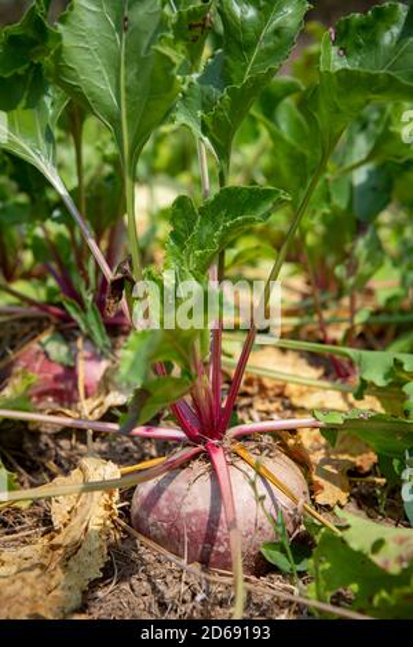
Judging by eye, the crinkled leaf at [216, 223] is 671 millimeters from the camera.
Judging by eye, the spot at [201, 427] is 708 millimeters from the camera.
Judging by eye, the small beet root at [203, 511] is 679 millimeters from the camera.
Judging by eye, the dried leaf at [335, 464] is 771 millimeters from the camera.
Judging by eye, the spot at [14, 536] is 714 millimeters from the camera.
Judging by eye, the spot at [209, 529] is 675 millimeters from the camera.
The depth of the spot at [380, 174] is 986 millimeters.
Straight-line distance, the crinkled leaf at [216, 223] to the small beet root at [203, 511]: 162 millimeters.
